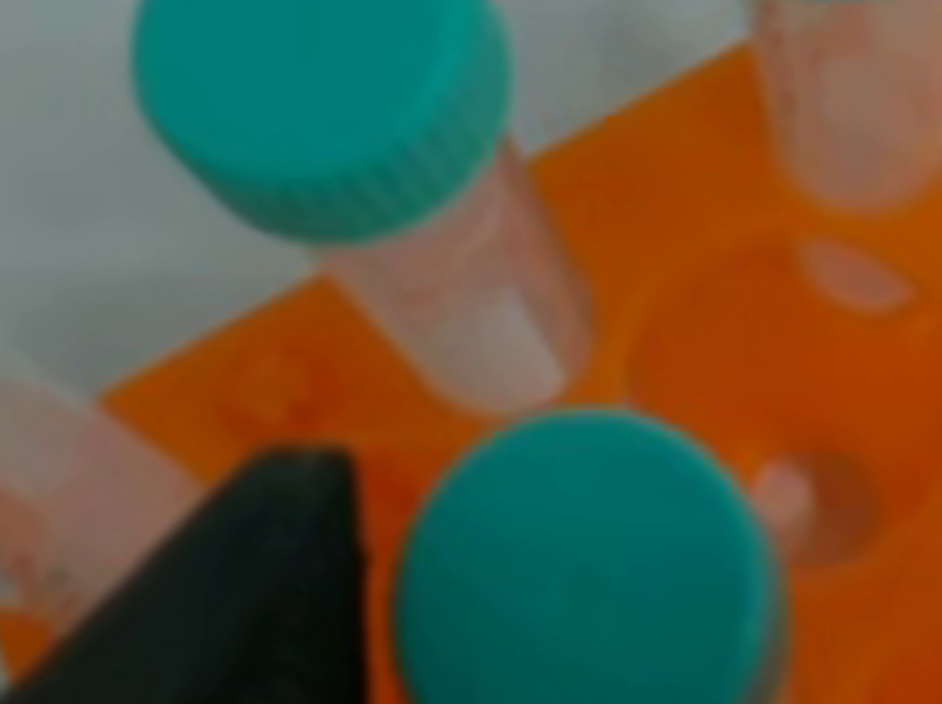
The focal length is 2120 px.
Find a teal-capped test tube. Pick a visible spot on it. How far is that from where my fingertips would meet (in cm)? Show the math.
Where the fingertips would meet: at (797, 590), depth: about 12.4 cm
Teal-capped test tube: at (579, 604), depth: about 10.5 cm
Ahead = object depth - fingertip depth = 10.5 - 12.4 = -1.9 cm
Right of the fingertips: about -1.1 cm
Down from the fingertips: about -0.4 cm
Straight-line distance = sqrt(ahead^2 + right^2 + down^2) = sqrt((-1.9)^2 + (-1.1)^2 + (-0.4)^2) = 2.2 cm
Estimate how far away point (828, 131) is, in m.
0.151
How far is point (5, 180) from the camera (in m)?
0.245
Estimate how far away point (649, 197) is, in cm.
16.5
